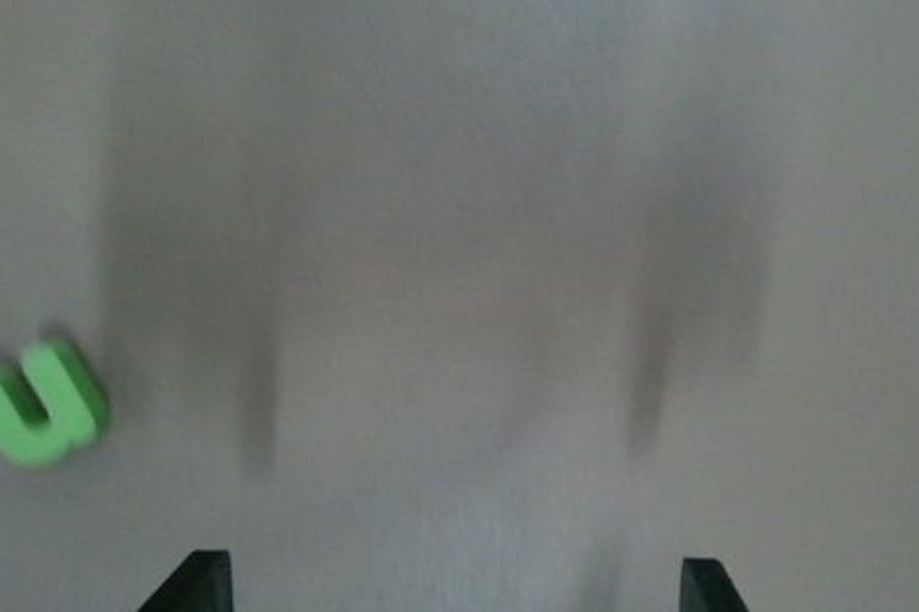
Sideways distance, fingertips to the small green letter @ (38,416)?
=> Left: 0.099 metres.
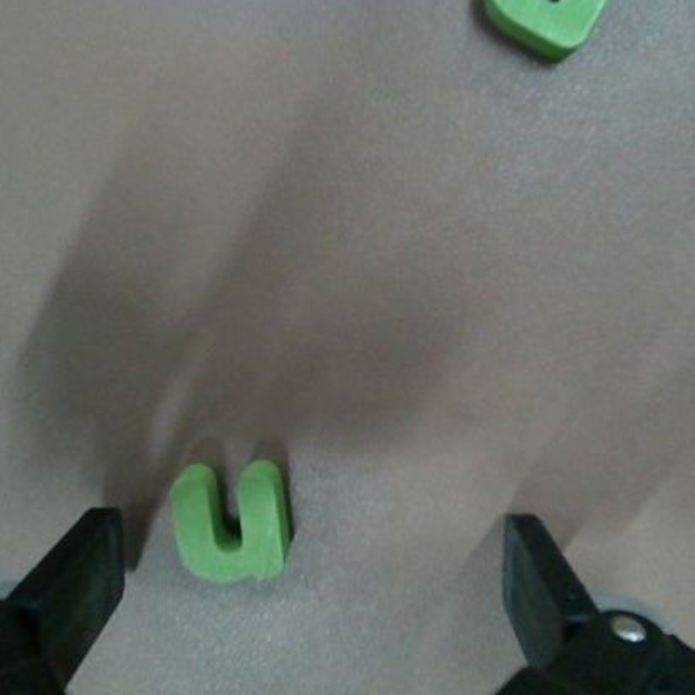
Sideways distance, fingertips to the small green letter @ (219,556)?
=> Left: 0.019 metres.
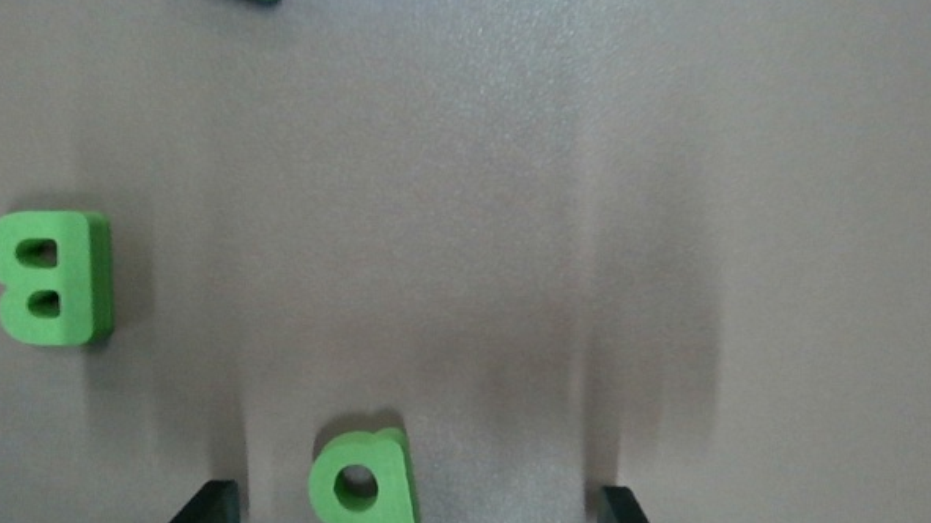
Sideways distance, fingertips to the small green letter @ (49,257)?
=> Left: 0.088 metres.
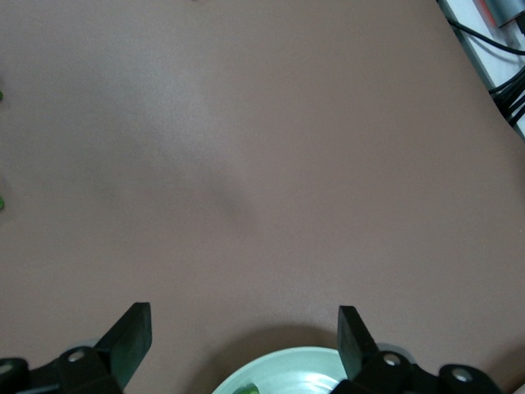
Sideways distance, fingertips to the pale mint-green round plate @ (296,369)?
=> Right: 0.037 metres.
